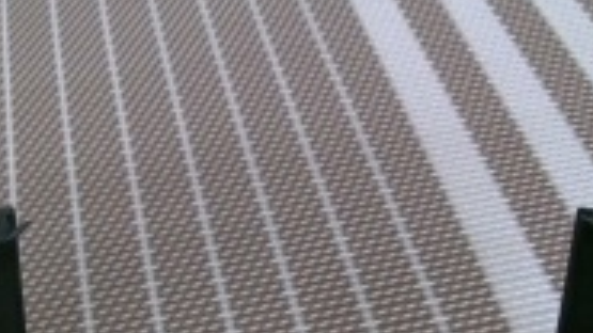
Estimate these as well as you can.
Query: Checking: how far is the striped placemat at pixel (225, 145) from my camera right now? No need to be exact. Tell me briefly.
Result: Close to 0.16 meters.
Query: Check which of pixel (248, 206) and pixel (27, 59) is farther from the camera. Tell me briefly.
Result: Pixel (27, 59), it's more distant.
Query: Does pixel (242, 161) fall at a range of less than 0.09 meters from the camera? Return a boolean.
Result: false
Query: Could you figure out which of pixel (549, 88) and pixel (27, 289) is farther away? Tell me briefly.
Result: Pixel (549, 88) is deeper.
Query: What's the distance from my viewpoint to pixel (450, 200)? No need to be exact. Tell me briefly.
Result: Its depth is about 0.15 meters.
Query: From where this photo was taken, how far away is pixel (200, 113)? No need to be exact. Tell me briefly.
Result: I'd estimate 0.16 meters.
